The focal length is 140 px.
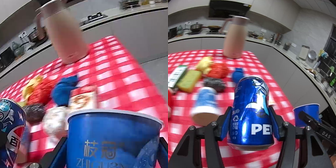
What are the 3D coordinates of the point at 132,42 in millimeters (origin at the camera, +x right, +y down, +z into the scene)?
(633, -588, 1692)

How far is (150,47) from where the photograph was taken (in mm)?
1724

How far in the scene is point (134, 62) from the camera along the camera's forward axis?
13.89 inches

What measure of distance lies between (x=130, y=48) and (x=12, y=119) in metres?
1.83

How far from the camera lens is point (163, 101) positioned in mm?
208

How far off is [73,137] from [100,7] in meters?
2.25

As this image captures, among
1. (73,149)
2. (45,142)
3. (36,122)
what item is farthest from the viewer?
(36,122)

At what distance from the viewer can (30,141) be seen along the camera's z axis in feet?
0.93

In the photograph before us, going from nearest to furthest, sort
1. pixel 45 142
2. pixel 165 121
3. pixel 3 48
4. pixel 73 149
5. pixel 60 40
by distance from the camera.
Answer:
pixel 73 149 < pixel 165 121 < pixel 45 142 < pixel 60 40 < pixel 3 48

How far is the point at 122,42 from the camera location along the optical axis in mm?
1697

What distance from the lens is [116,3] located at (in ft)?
6.12

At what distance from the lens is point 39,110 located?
1.035ft

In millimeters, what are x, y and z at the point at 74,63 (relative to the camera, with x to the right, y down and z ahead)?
(-39, -81, 521)

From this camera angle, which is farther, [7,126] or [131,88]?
[131,88]

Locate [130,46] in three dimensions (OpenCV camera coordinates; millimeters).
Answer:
(611, -528, 1731)

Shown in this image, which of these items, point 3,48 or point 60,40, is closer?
point 60,40

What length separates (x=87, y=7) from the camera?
6.314 ft

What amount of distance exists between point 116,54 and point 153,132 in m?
0.39

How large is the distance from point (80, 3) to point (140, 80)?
2.07m

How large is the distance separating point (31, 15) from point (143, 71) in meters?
2.26

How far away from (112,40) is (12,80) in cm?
192.3

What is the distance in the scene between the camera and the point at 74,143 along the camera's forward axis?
0.08m

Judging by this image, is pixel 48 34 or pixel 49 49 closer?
pixel 48 34
